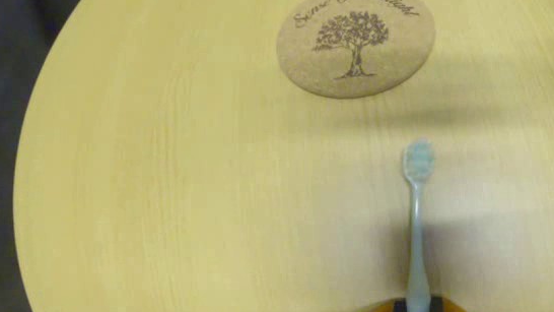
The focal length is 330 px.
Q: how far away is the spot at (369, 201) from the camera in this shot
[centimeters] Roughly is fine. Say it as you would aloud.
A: Fifteen centimetres
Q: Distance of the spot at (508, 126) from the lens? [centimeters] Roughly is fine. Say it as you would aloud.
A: Thirteen centimetres
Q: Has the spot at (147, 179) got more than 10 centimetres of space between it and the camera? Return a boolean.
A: True
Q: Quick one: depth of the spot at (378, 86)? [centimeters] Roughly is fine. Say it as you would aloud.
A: Sixteen centimetres
